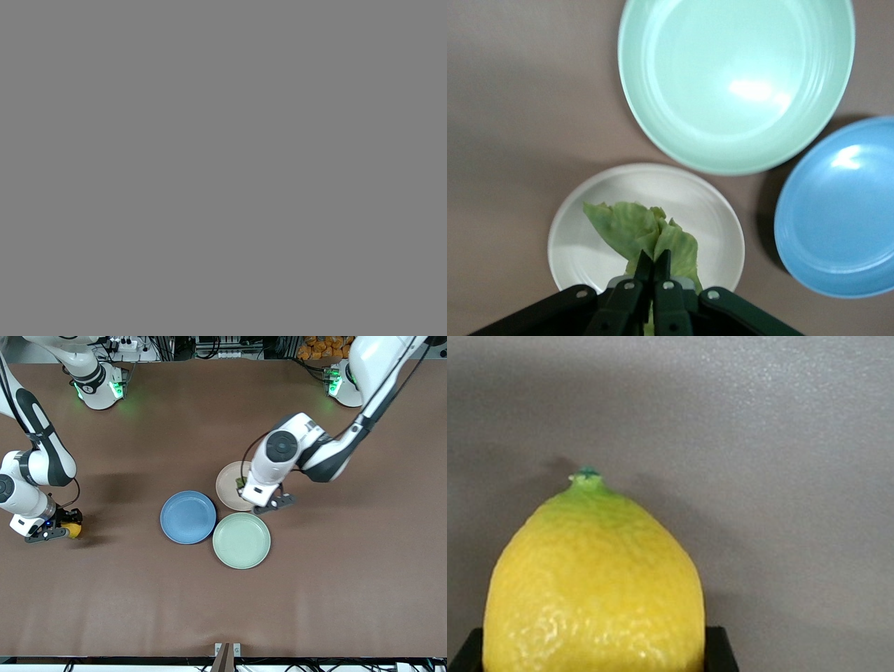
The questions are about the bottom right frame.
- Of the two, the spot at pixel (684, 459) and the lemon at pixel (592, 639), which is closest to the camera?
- the lemon at pixel (592, 639)
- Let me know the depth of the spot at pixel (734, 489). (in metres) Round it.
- approximately 0.17 metres
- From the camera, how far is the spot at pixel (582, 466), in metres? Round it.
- approximately 0.16 metres
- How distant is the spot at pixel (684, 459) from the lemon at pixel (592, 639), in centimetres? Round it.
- approximately 6 centimetres
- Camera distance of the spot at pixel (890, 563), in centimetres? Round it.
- approximately 17 centimetres
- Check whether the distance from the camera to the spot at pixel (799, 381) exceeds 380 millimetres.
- no
